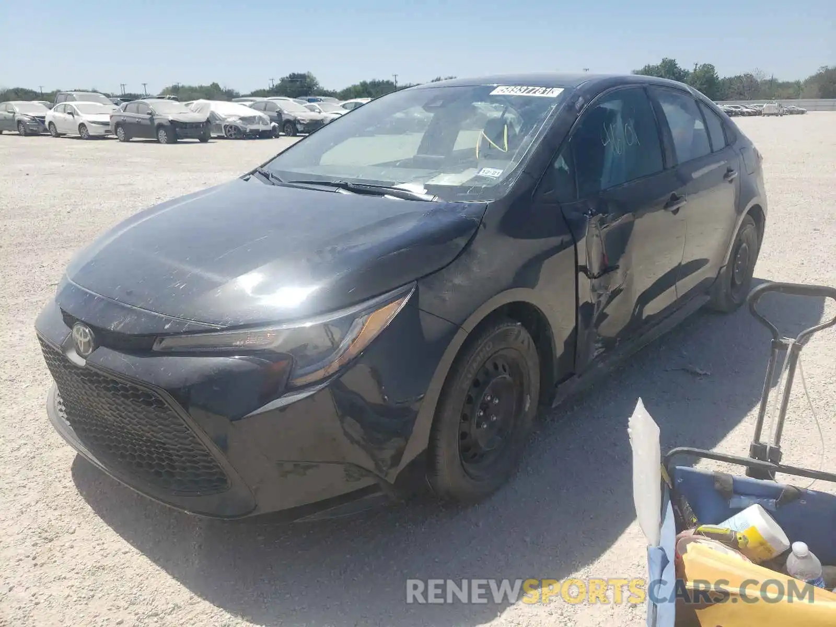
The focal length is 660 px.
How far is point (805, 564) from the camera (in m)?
1.914
